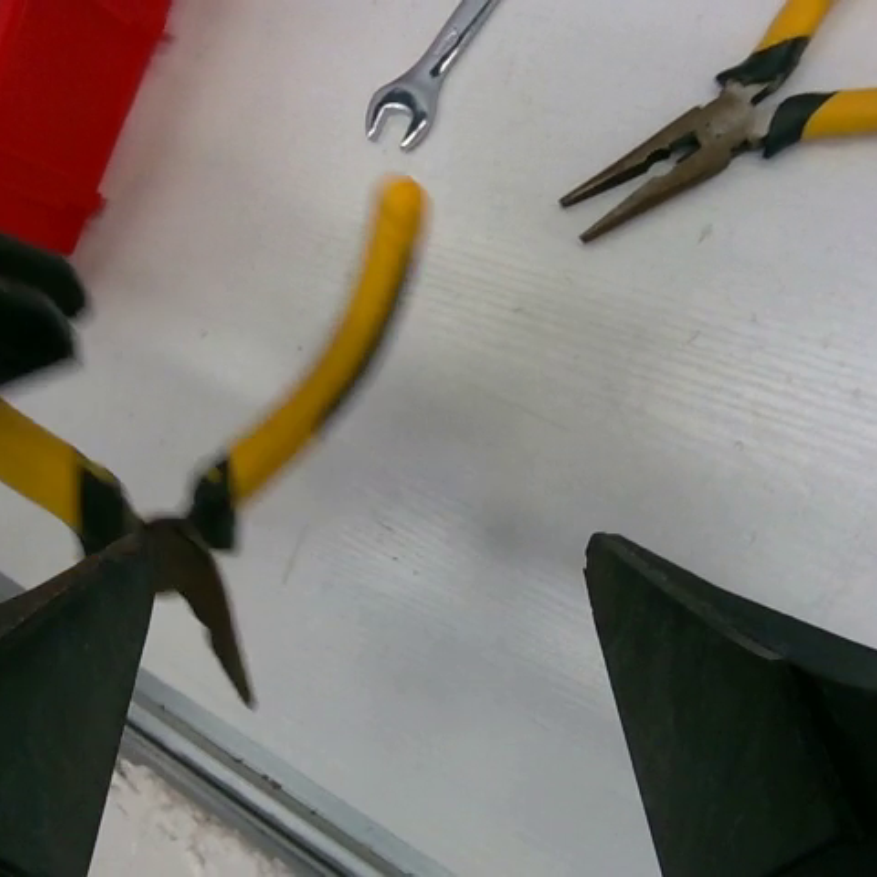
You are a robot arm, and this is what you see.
Query: Does the silver wrench at pixel (412, 95) appear to the left or to the right of the yellow-handled pliers at pixel (724, 128) in the frame?
Result: left
Query: Would the fingertips go beyond being level with the silver wrench at pixel (412, 95) if the gripper moved 50 cm the way it points? Answer yes or no.
Result: yes
